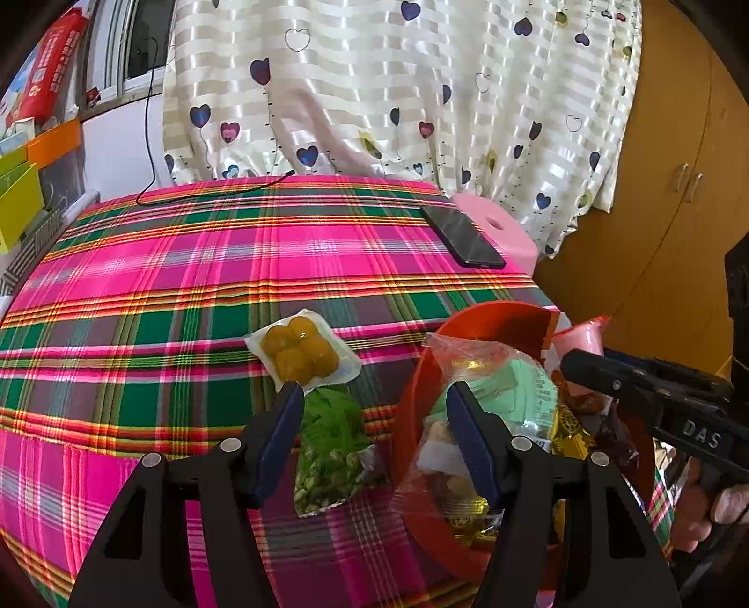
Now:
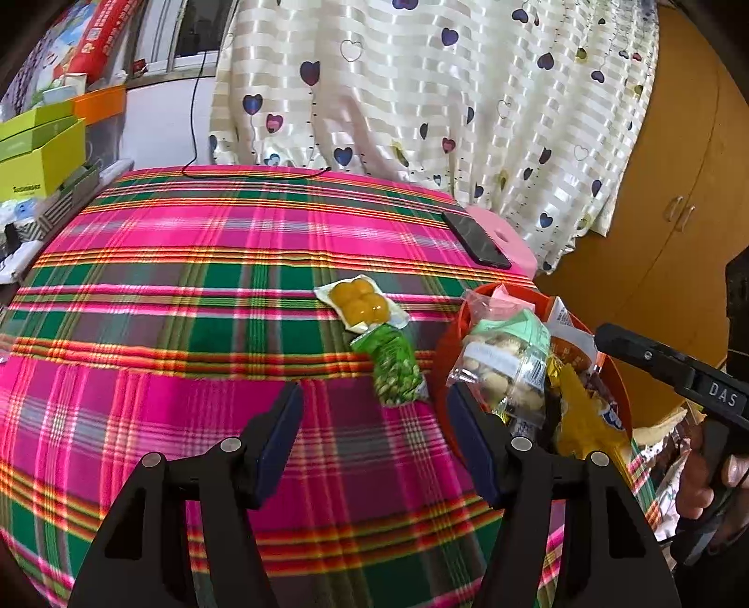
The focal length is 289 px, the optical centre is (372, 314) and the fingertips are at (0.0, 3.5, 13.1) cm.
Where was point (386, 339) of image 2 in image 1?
[311, 416]
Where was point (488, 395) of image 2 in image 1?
[449, 505]
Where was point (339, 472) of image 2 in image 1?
[270, 568]
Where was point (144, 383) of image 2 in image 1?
[84, 461]
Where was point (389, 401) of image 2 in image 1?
[310, 508]
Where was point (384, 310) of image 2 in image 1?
[328, 358]
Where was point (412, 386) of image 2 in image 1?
[348, 478]
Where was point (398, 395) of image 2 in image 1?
[326, 495]
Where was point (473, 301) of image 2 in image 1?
[438, 350]
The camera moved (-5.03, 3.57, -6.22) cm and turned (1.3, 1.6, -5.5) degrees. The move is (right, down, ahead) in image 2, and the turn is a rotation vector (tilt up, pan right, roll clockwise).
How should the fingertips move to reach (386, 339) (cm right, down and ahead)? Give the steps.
In image 1: (311, 416)
Lens distortion: small
With the camera's turn undone = (311, 416) rotated by (-1.3, -1.6, 5.5) degrees = (292, 417)
Shift in x = 292 - 386 = -94 px
Pixels from centre = 292 - 372 = -80 px
Depth = (focal length * move right - pixels from centre * move ahead) / shift = (289 * (-5.03) - (-80) * (-6.22)) / (-94) = (-1453.67 - 497.6) / (-94) = -1951.27 / (-94) = 20.8 cm
Right of the camera = (x - centre x) * depth / focal length = (386 - 372) * 20.8 / 289 = 1.0 cm
Down from the camera = (y - centre y) * depth / focal length = (339 - 314) * 20.8 / 289 = 1.8 cm
From the fingertips = (right, down, depth) - fingertips = (1.0, 1.8, 20.8) - (0.0, 3.5, 13.1) = (1.0, -1.7, 7.7) cm
If I closed now, would that point be between the fingertips? no
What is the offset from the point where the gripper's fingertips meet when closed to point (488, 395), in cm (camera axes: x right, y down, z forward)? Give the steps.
In image 1: (449, 505)
Lens distortion: too large to triangulate
Depth by eye ~ 16.3 cm
Right of the camera ~ 7.2 cm
Down from the camera ~ 5.1 cm
From the fingertips = (right, down, depth) - fingertips = (7.2, 5.1, 16.3) - (0.0, 3.5, 13.1) = (7.2, 1.6, 3.2) cm
If I closed now, would that point be between the fingertips? no
